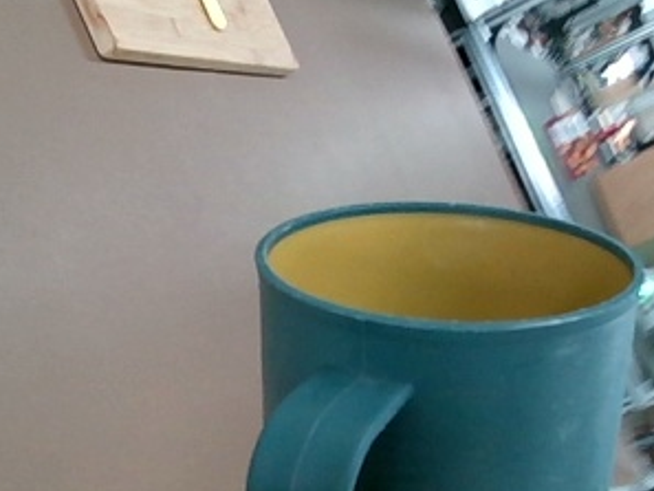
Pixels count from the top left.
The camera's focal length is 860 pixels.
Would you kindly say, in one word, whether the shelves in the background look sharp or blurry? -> Blurry
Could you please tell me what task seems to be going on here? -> The camera seems to be close to a mug on a table, perhaps to pick it up or place it, though the exact task isn't certain.
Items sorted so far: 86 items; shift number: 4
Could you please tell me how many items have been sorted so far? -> So far, 86 items have been sorted.
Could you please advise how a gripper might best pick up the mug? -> Grip its handle or rim gently.
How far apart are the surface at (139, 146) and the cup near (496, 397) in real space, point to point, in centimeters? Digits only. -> 49.9
